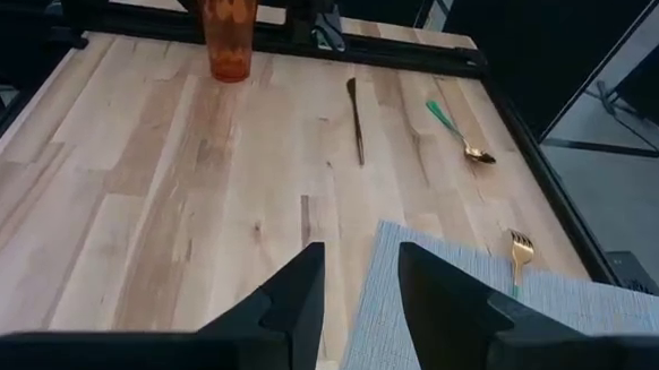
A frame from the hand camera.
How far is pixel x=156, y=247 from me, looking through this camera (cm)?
37.7 cm.
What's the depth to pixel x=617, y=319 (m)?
0.402 m.
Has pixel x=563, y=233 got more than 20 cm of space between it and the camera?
Yes.
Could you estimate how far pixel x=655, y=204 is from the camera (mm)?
1868 mm.
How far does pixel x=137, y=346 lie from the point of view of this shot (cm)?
3.4 cm.
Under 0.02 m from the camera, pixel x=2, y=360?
No.
